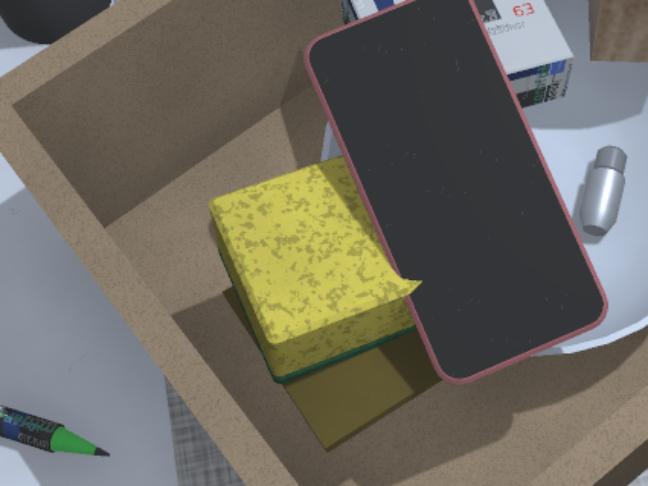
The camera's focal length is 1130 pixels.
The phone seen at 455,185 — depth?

41.9 centimeters

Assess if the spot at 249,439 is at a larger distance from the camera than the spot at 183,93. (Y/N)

N

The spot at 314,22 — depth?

52.6 centimeters

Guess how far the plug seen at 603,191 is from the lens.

50.2 centimeters

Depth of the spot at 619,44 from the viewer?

47.9 centimeters

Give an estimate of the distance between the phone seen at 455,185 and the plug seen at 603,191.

11.3 centimeters

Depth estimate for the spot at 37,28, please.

58.8 centimeters

